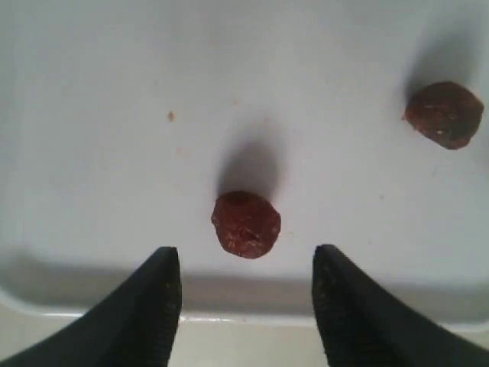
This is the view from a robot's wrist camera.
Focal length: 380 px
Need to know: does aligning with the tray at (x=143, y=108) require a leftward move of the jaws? yes
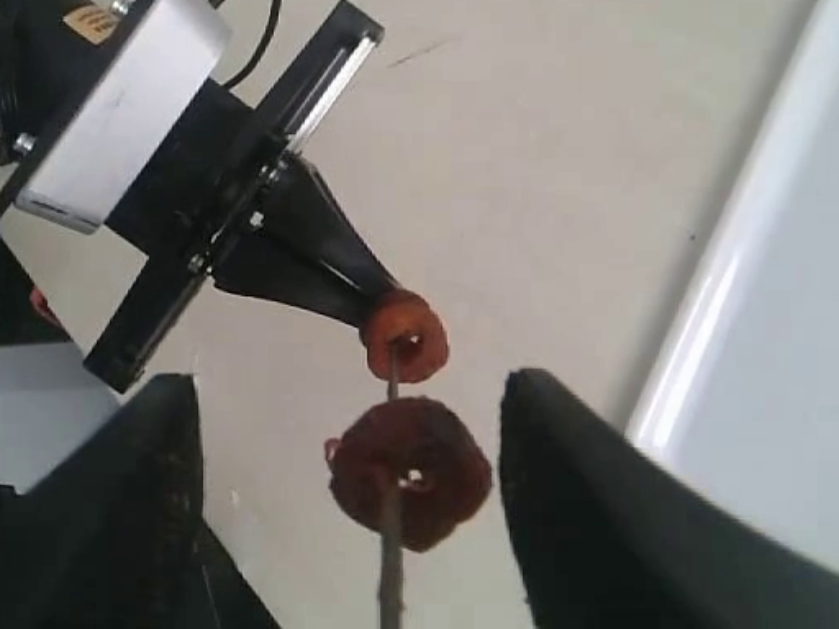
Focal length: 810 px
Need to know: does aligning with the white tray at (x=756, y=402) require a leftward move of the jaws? no
